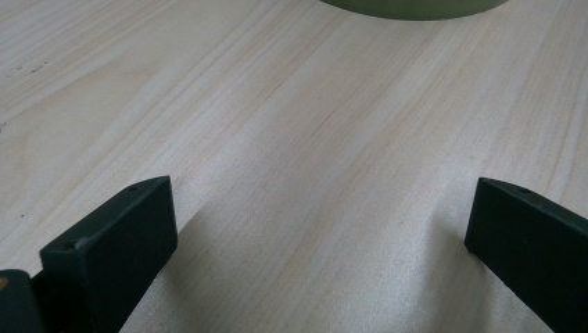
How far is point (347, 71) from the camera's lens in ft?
0.430

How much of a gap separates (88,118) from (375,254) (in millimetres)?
121

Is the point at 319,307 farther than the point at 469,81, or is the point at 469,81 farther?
the point at 469,81

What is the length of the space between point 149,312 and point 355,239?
6.7 cm

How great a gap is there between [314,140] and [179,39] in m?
0.082

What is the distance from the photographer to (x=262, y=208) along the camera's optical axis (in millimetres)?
103

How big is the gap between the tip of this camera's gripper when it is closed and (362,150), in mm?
21

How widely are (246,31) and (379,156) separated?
0.086 metres

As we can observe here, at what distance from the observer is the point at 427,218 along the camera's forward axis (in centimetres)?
10.2

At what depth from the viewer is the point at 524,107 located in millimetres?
123

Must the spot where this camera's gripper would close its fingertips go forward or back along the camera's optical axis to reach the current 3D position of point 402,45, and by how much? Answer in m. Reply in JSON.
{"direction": "forward", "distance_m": 0.025}

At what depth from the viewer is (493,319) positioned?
89 mm

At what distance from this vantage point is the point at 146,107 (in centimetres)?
12.2

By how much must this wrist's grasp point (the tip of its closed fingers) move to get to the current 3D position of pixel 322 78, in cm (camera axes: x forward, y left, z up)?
(1.6, -0.3, 4.5)

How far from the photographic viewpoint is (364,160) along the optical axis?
11.2cm

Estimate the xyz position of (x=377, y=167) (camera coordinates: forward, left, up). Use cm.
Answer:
(11.1, -3.1, 0.0)

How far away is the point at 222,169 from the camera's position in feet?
0.360

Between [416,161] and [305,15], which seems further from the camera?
[305,15]

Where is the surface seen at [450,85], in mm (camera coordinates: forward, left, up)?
(128, -67, 35)

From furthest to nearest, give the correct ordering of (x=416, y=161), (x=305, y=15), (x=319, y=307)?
(x=305, y=15) → (x=416, y=161) → (x=319, y=307)

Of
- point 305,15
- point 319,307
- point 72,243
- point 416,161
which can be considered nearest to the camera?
point 72,243

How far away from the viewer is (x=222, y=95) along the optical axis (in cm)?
12.5

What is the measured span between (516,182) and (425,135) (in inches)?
1.41

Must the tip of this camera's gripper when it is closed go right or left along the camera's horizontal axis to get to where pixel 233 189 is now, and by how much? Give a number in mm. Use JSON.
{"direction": "left", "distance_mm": 31}

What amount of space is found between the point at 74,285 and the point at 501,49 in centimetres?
17.6

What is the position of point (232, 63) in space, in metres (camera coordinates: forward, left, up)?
(0.133, 0.027, 0.046)

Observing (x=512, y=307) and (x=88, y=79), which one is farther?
(x=88, y=79)
